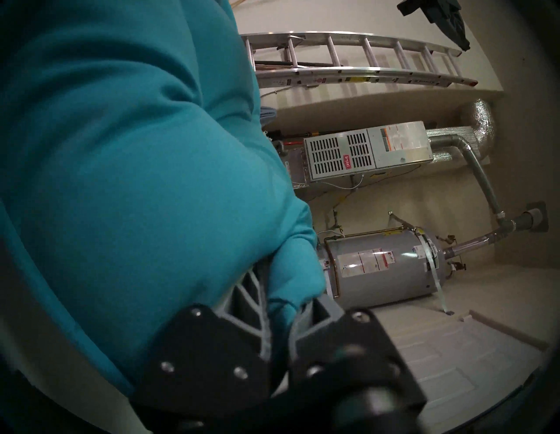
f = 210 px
The estimated depth of pixel 364,240 from the camera is 1.8 metres.
The camera sees pixel 329,105 at a depth of 1.7 metres.
Of pixel 352,136 and pixel 300,121, nearest the camera position is pixel 352,136.
The depth gap between pixel 359,342 and the farther pixel 347,46 is 1.5 metres.
